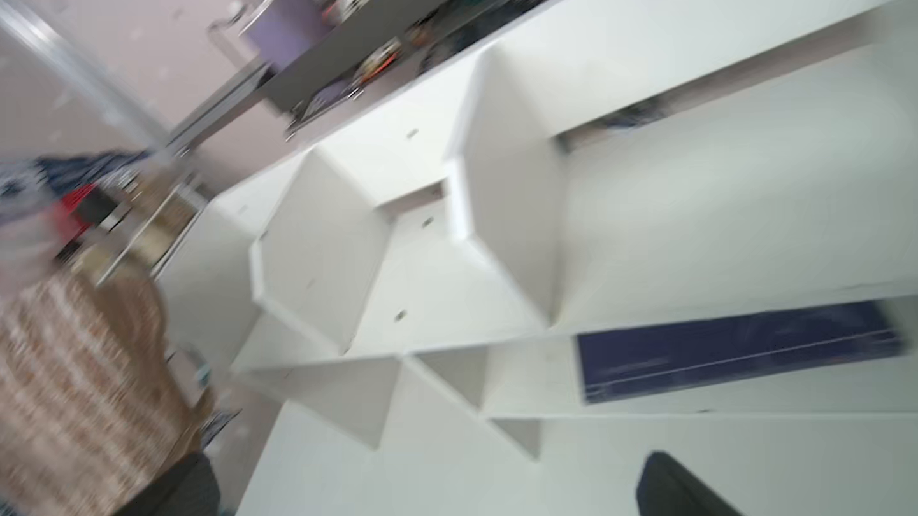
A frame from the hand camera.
Centering the tool tip on the blue book calls for a sideways translation of 18.8 cm to the right.
The divider at (x=319, y=246) is at a depth of 38.4 cm.
Relative to the jaws, the side-to-side position of the divider at (x=319, y=246) is 9.6 cm to the left.
